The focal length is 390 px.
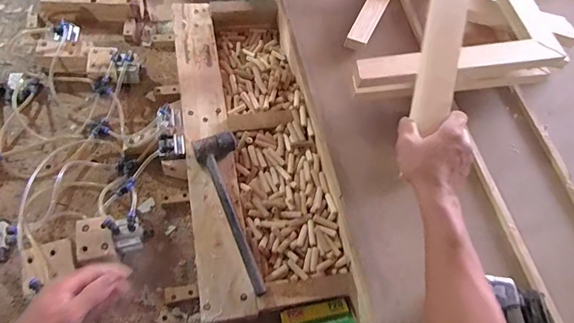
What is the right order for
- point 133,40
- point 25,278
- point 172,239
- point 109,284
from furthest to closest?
1. point 133,40
2. point 172,239
3. point 25,278
4. point 109,284

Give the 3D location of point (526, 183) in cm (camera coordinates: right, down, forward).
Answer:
(49.7, 4.6, 84.6)

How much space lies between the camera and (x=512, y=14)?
88.8cm

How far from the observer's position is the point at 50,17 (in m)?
0.98

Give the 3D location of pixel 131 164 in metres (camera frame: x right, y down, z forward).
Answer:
(-0.337, 0.007, 0.831)

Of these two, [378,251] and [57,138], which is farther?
[57,138]

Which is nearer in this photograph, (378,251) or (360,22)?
(378,251)

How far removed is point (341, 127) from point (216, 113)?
281 mm

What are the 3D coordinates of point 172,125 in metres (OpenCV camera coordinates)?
(-0.249, -0.078, 0.831)

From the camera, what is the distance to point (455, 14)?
0.62 meters

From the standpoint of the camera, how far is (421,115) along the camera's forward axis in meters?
0.59

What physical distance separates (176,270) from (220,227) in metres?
0.12

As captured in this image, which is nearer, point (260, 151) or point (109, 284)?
point (109, 284)

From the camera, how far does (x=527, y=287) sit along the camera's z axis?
0.69 m

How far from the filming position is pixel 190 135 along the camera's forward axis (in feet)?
2.75

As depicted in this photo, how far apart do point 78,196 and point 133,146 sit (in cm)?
15.0

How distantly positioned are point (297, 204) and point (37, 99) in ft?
2.12

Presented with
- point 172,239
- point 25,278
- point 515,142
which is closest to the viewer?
point 25,278

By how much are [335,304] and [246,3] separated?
0.80m

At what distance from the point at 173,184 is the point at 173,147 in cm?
8.3

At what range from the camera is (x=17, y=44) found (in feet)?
3.07

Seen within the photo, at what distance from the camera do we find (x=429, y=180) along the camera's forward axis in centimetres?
52.1

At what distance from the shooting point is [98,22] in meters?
1.02
